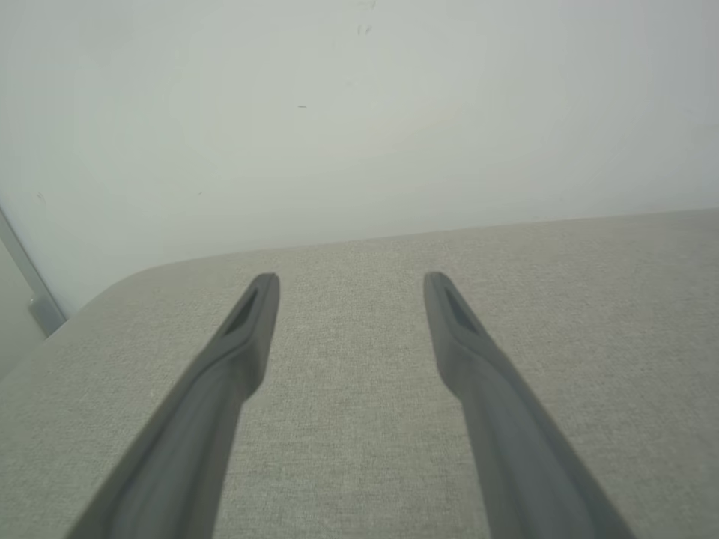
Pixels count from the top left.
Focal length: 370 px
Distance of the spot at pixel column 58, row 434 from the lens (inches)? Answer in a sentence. The spot at pixel column 58, row 434 sits 10.6 inches from the camera.
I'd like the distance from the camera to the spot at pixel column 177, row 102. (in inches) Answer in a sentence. In this image, the depth of the spot at pixel column 177, row 102 is roughly 22.6 inches.
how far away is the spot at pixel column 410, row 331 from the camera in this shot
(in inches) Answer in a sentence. From the viewpoint of this photo, the spot at pixel column 410, row 331 is 11.9 inches away.
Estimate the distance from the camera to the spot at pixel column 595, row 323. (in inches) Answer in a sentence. The spot at pixel column 595, row 323 lies at roughly 11.0 inches from the camera.
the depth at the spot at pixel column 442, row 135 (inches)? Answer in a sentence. From where the picture was taken, the spot at pixel column 442, row 135 is about 22.5 inches away.
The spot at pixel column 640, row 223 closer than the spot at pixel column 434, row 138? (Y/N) Y
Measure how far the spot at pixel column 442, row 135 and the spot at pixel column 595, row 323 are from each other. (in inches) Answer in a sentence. The real-world distance between the spot at pixel column 442, row 135 and the spot at pixel column 595, row 323 is approximately 15.5 inches.
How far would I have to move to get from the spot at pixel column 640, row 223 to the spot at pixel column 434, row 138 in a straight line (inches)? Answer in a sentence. The vector from the spot at pixel column 640, row 223 to the spot at pixel column 434, row 138 has a length of 12.1 inches.
